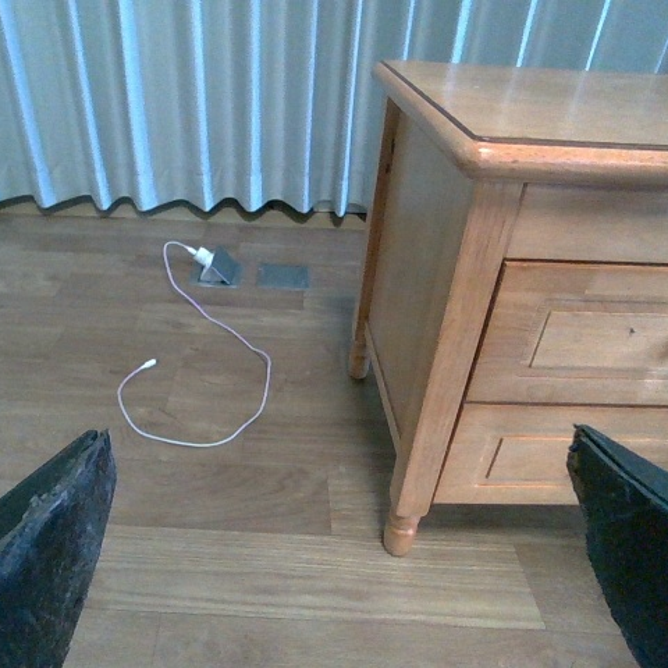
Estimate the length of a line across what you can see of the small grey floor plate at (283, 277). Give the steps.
True size ≈ 12.0 cm
Edge pixels: (258, 275), (308, 278)
Size in pixels = √((308 - 258)² + (278 - 275)²) = 50 px
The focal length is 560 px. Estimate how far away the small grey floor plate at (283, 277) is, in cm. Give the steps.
Distance = focal length · true size / size in pixels = 560 · 12.0 / 50 = 134.4 cm
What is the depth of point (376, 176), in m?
0.765
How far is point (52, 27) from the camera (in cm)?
132.3
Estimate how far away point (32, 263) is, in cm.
135.3
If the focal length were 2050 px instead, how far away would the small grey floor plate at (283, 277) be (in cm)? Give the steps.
Distance = focal length · true size / size in pixels = 2050 · 12.0 / 50 = 492.0 cm
